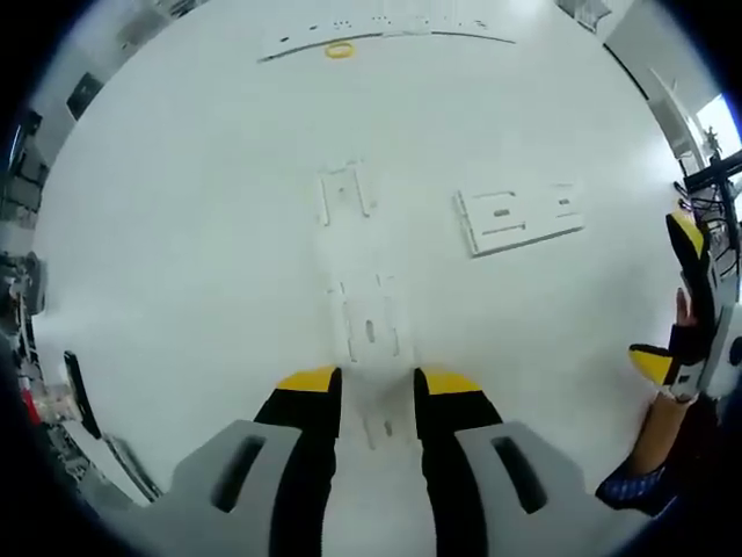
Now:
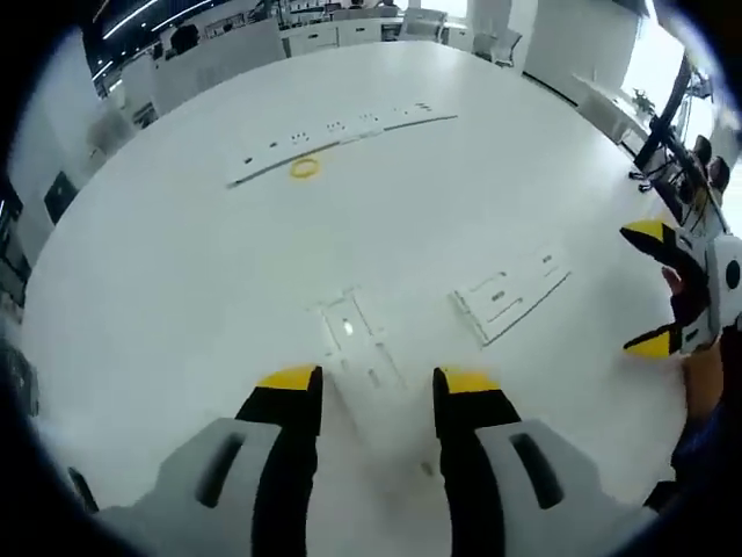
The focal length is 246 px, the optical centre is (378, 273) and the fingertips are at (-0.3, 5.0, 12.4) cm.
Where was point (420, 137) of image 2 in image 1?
[466, 49]
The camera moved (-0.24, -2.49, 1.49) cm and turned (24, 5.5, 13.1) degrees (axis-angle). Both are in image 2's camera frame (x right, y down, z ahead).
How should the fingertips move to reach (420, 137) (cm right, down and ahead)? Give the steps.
In image 1: (466, 49)
Lens distortion: too large to triangulate
Depth by eye ≈ 21.6 cm
Right of the camera ≈ 4.2 cm
Down from the camera ≈ -13.6 cm
Offset = (right, down, depth) − fingertips = (4.2, -13.6, 21.6) − (-0.3, 5.0, 12.4) = (4.5, -18.6, 9.2) cm
Would closing now pinch that exact spot? no
